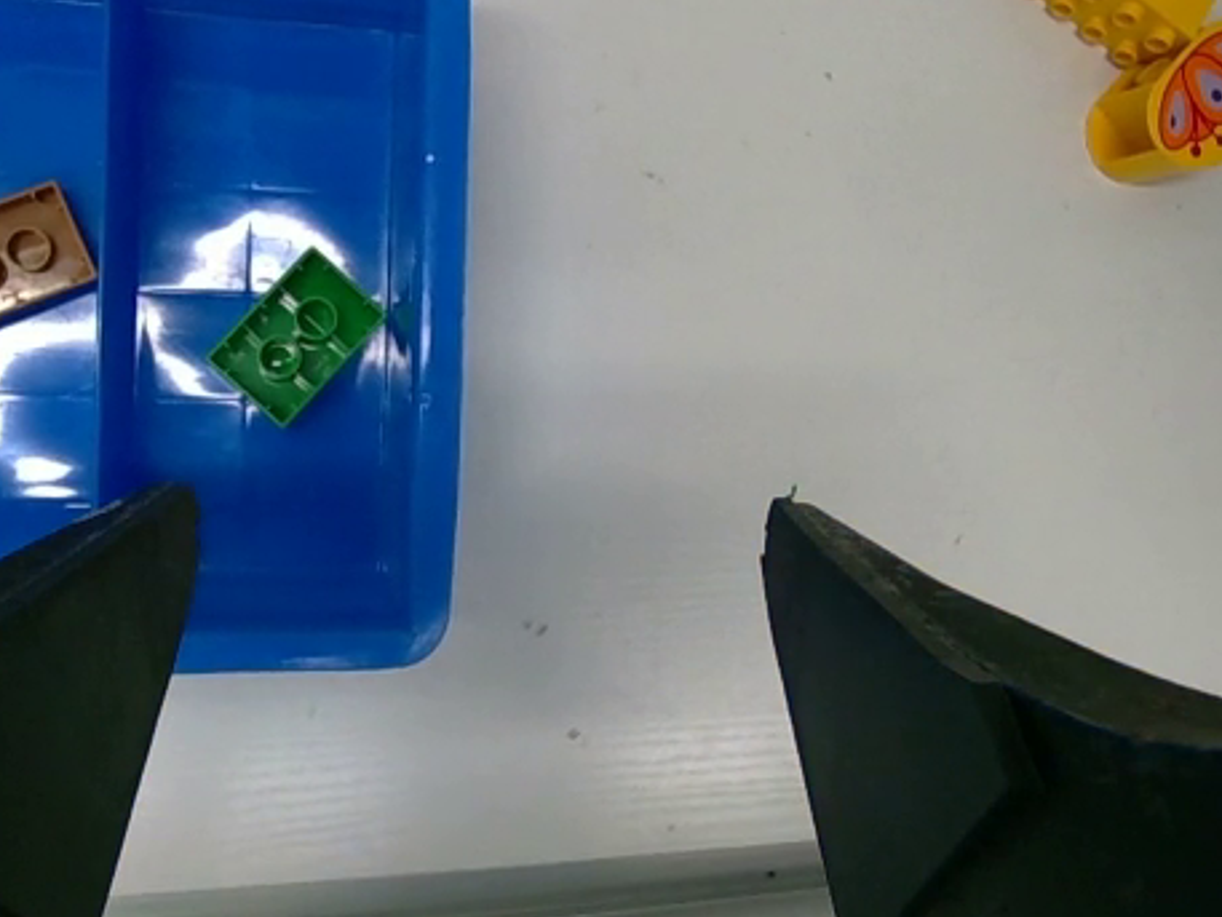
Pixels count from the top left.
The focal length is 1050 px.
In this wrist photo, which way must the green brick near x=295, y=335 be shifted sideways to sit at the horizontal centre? Right.
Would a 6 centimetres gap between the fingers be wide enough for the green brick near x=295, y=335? Yep.
